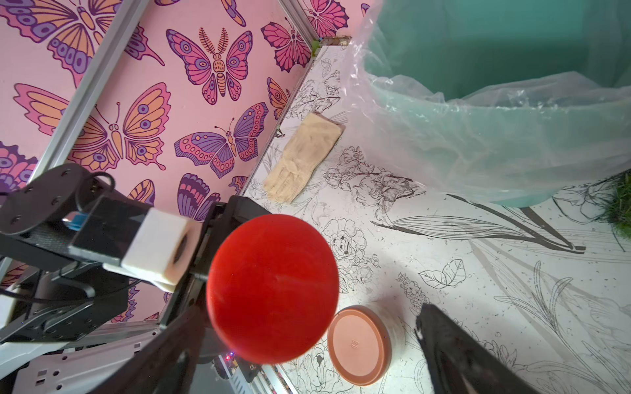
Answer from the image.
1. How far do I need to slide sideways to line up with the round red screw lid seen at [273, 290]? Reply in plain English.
0.017 m to the left to line up with the round red screw lid seen at [273, 290].
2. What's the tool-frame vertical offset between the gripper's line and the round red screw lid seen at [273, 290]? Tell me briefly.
Go 0.007 m up.
